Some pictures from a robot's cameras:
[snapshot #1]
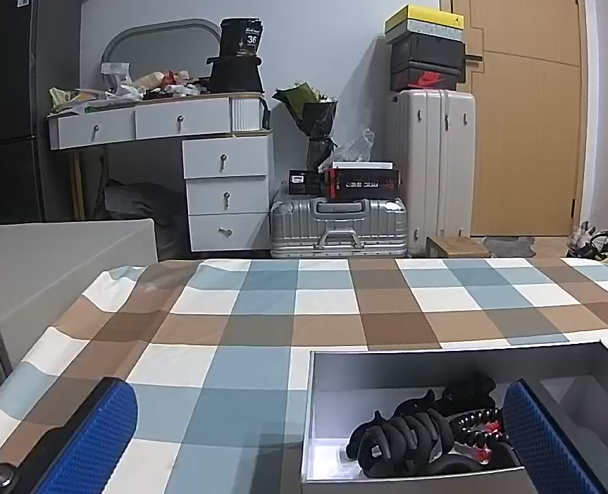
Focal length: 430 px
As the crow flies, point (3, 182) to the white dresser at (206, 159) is 100 centimetres.
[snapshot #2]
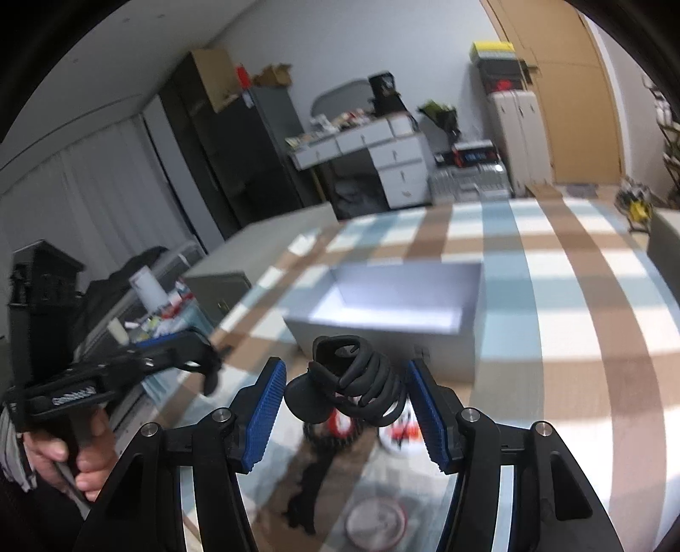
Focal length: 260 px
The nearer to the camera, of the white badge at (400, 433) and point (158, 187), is the white badge at (400, 433).
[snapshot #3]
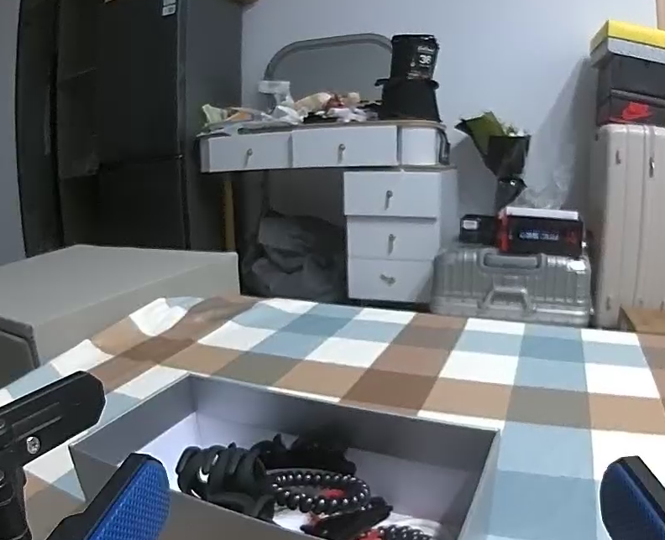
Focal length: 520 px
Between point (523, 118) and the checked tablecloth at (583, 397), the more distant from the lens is point (523, 118).
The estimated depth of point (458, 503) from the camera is 23 centimetres.
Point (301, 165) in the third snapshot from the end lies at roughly 205 centimetres from the camera.
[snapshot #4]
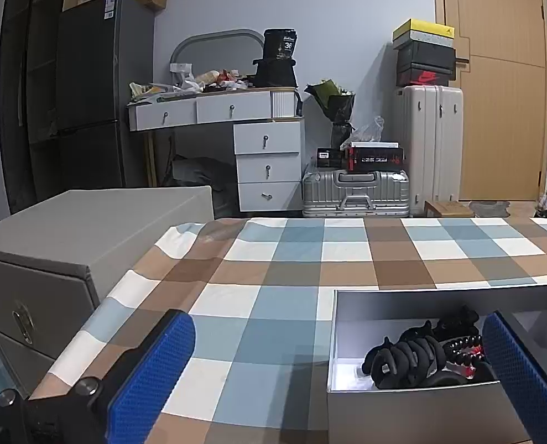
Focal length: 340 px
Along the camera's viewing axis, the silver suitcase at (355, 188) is 143 centimetres out.
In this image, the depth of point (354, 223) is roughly 54 centimetres.
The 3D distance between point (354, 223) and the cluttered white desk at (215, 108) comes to 130 centimetres.
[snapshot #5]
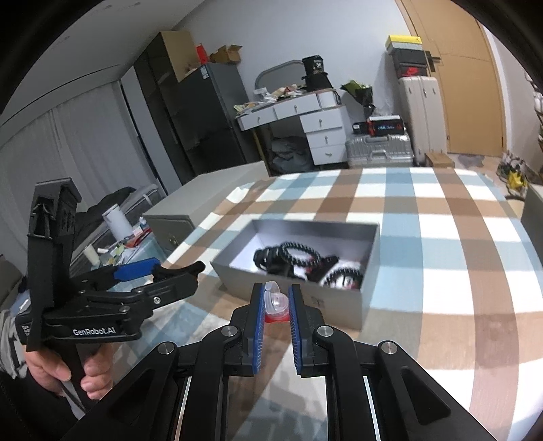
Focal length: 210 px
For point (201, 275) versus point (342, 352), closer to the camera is point (342, 352).
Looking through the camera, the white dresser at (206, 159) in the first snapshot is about 165 centimetres away.
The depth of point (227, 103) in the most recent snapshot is 173 centimetres.
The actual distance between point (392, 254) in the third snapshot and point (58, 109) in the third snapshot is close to 189 centimetres.
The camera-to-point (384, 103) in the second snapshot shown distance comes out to 135 centimetres.
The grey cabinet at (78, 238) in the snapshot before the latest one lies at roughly 42 centimetres from the camera.
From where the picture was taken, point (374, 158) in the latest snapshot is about 124 centimetres away.
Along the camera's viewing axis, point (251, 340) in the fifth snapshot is 7 centimetres out.
